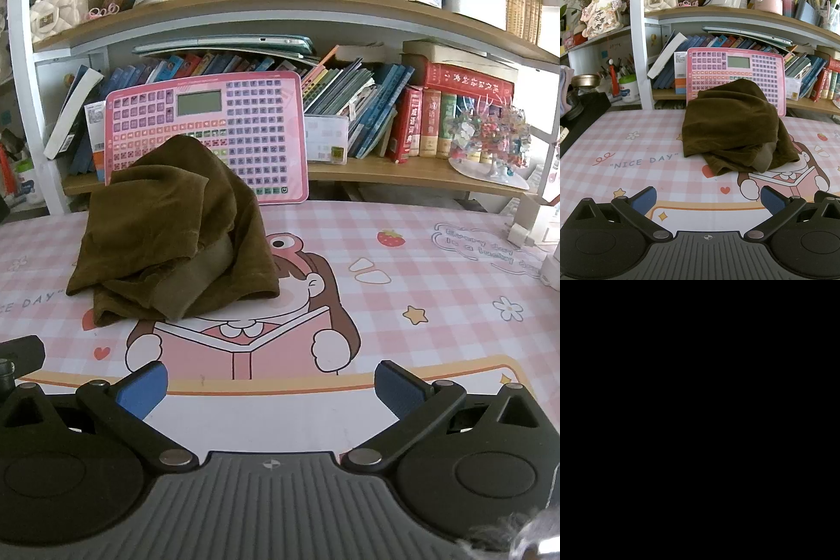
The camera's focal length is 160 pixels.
Tell me which of the pink keyboard toy at [736, 71] and the dark olive-brown garment at [734, 127] sits nearer to the lens.
Answer: The dark olive-brown garment.
Depth comparison between the pink checked table mat at [622, 146] and the bookshelf at [805, 105]: which is farther?
Answer: The bookshelf.
How far off is the black box at [579, 123] from whoever took this picture? Round it.
Answer: Roughly 42 cm.
Now find how far the pink checked table mat at [622, 146] is from the pink keyboard toy at [736, 71]. Round it.
Answer: Roughly 39 cm.
Can you tell how far the spot at pixel [768, 81] is from the camera? Round it.
Answer: Roughly 46 cm.
